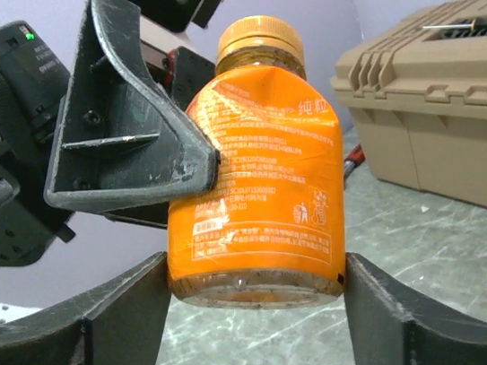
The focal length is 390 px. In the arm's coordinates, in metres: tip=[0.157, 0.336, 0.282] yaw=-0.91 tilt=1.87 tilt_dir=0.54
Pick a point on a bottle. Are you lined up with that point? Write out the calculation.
Bottle: pixel (256, 233)
Where the gripper would land, going straight down: (258, 262)
Error right in the image ≈ 0.011 m
Error up in the image ≈ -0.020 m (measured in the arm's xy plane; from this camera angle, the point appears above the landing spot)
Image right, in the arm's axes = (cos(yaw), sin(yaw)) = (cos(-0.91), sin(-0.91)) = (0.614, -0.790)
Image up, in the arm's axes = (-sin(yaw), cos(yaw)) = (0.790, 0.614)
Move = error right × image right + error up × image up = 0.011 × (0.614, -0.790) + (-0.020) × (0.790, 0.614) = (-0.009, -0.021) m
Goal = tip + move = (0.157, 0.336) + (-0.009, -0.021) = (0.148, 0.315) m
Distance to move = √((-0.009)² + (-0.021)²) = 0.023 m
Lined up (within 0.02 m)? 0.023 ≥ 0.02, so no
